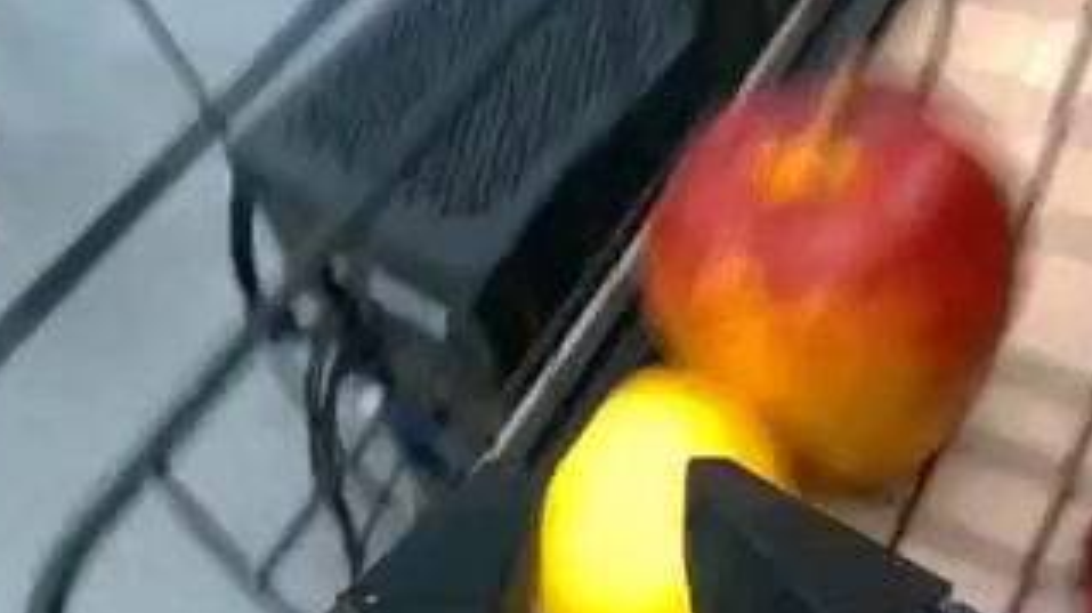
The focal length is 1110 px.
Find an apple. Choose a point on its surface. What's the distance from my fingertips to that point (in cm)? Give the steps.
Where the fingertips would meet: at (612, 531), depth ≈ 11.0 cm
Apple: at (830, 241), depth ≈ 19.8 cm
Forward = object depth - fingertip depth = 19.8 - 11.0 = 8.8 cm
Right of the fingertips ≈ 4.7 cm
Down from the fingertips ≈ -3.6 cm
Total distance = sqrt(forward^2 + right^2 + down^2) = sqrt(8.8^2 + 4.7^2 + (-3.6)^2) = 10.6 cm
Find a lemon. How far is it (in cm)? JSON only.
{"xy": [662, 422], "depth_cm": 21.4}
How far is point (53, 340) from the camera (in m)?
1.516
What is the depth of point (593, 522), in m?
0.208
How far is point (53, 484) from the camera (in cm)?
137.3
